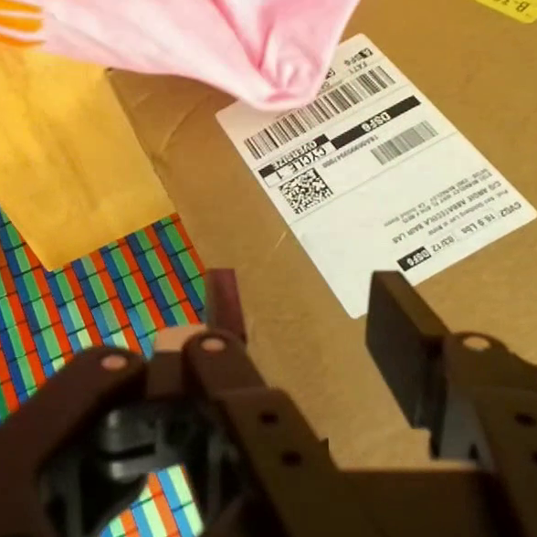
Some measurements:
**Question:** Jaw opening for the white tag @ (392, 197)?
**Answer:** Maybe 0.10 metres.

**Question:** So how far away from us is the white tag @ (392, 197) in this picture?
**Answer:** Roughly 0.34 metres from the viewpoint.

